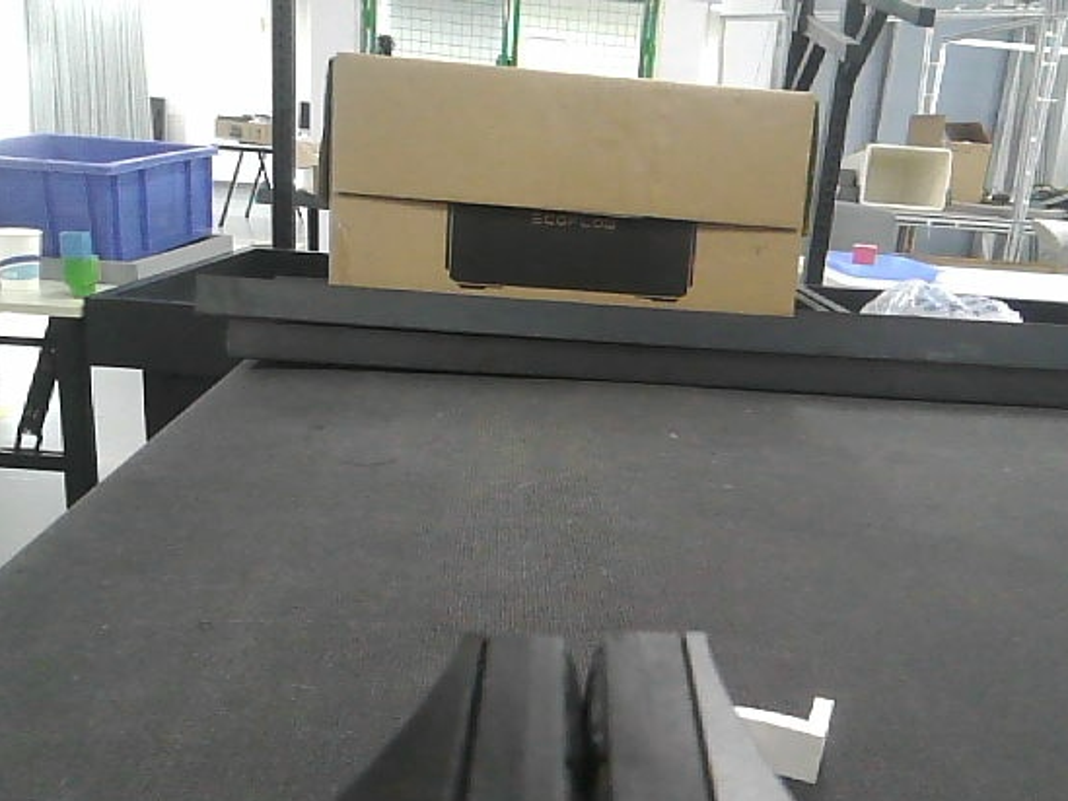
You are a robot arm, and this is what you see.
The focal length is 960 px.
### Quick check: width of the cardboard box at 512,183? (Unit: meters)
0.207 m.

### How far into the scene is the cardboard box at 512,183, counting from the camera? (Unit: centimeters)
90.9 cm.

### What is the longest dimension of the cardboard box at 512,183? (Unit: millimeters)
454 mm.

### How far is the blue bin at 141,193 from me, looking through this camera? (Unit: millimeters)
1482 mm.

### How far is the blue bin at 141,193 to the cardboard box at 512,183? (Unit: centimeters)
83.7 cm.

